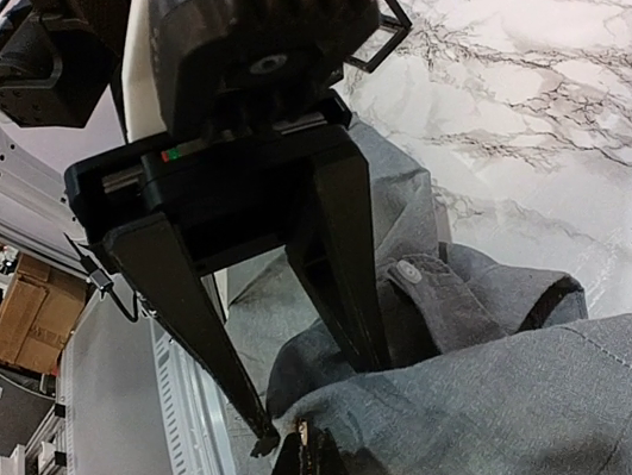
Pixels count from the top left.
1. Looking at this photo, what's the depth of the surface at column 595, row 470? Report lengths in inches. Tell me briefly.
The depth of the surface at column 595, row 470 is 3.2 in.
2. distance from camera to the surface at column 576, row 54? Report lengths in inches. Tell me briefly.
The surface at column 576, row 54 is at a depth of 10.6 in.
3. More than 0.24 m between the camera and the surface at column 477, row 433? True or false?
False
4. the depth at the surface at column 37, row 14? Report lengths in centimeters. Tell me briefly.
The surface at column 37, row 14 appears at a camera distance of 13.0 cm.
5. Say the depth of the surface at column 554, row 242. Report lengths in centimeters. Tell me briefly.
The surface at column 554, row 242 has a depth from the camera of 23.6 cm.
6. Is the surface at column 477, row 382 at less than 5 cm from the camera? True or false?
False
